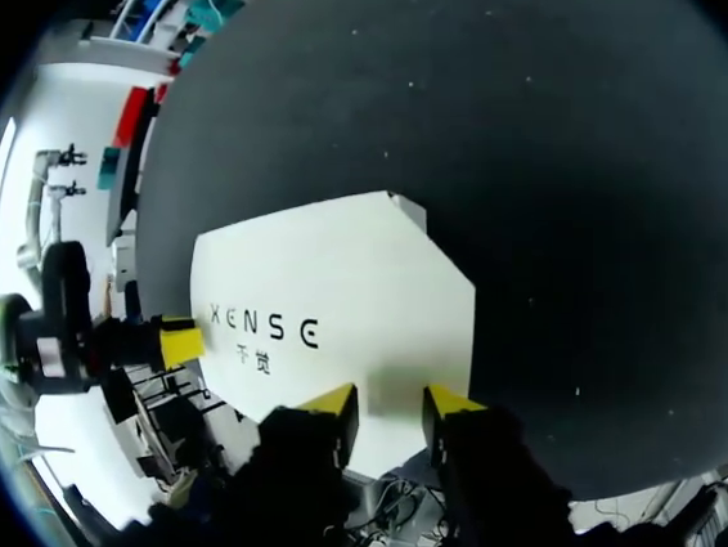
the spot at pixel (378, 488)/the box near (328, 299) farther from lens: spot at pixel (378, 488)
the spot at pixel (612, 301) depth estimate (inches): 4
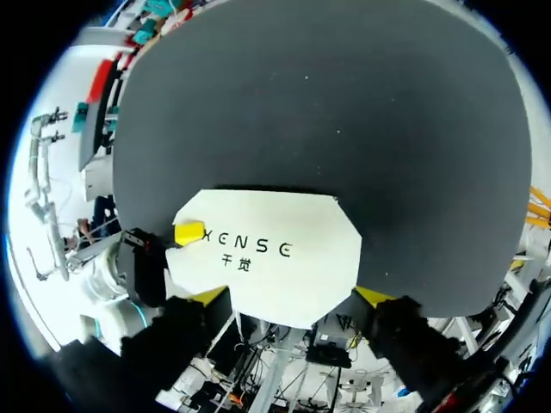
the spot at pixel (357, 227)/the spot at pixel (302, 233) farther from lens: spot at pixel (357, 227)
the spot at pixel (203, 237) depth estimate (inches): 9
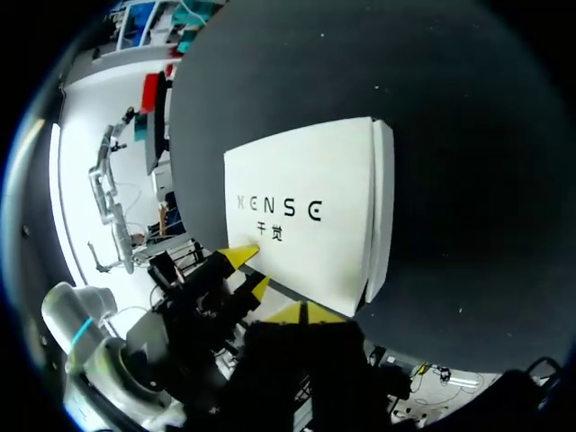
the spot at pixel (376, 201)/the box near (306, 211) farther from lens: box near (306, 211)
the spot at pixel (330, 137) depth estimate (inches): 5
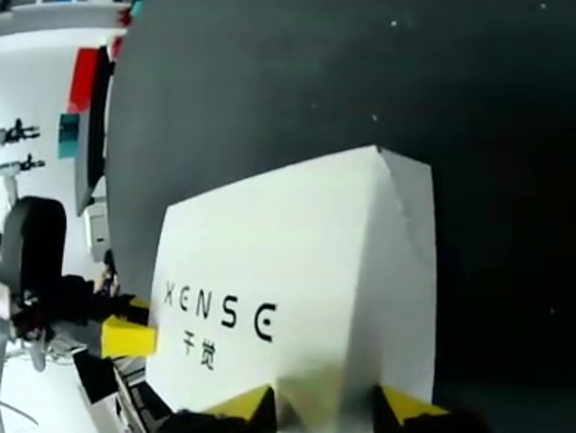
the spot at pixel (169, 52)/the box near (299, 262) farther from lens: spot at pixel (169, 52)
the spot at pixel (303, 117) depth estimate (inches): 7
